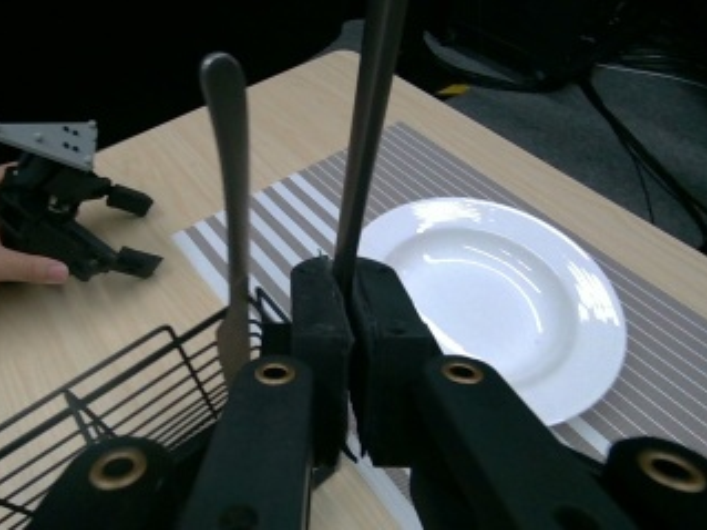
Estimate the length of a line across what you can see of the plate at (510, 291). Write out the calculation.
True size ≈ 20.8 cm
Edge pixels: (388, 210), (618, 373)
Apparent size = √((618 − 388)² + (373 − 210)²) = 282 px
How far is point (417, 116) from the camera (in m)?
0.572
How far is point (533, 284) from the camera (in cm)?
39.6
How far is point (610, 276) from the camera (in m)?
0.417
